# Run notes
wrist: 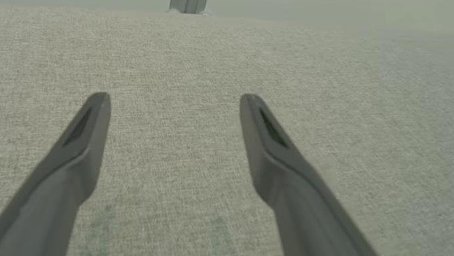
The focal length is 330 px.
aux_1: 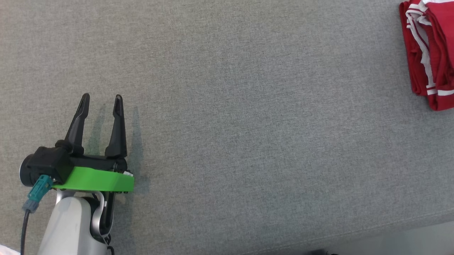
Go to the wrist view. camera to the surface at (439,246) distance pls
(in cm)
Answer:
17.5 cm
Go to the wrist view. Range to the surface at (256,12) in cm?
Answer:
68.7 cm
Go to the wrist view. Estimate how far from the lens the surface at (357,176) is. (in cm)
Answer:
19.3 cm
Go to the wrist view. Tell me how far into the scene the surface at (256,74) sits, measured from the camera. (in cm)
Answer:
24.5 cm
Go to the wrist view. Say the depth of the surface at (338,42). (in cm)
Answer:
34.1 cm
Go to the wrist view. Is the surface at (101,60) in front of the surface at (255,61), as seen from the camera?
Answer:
yes
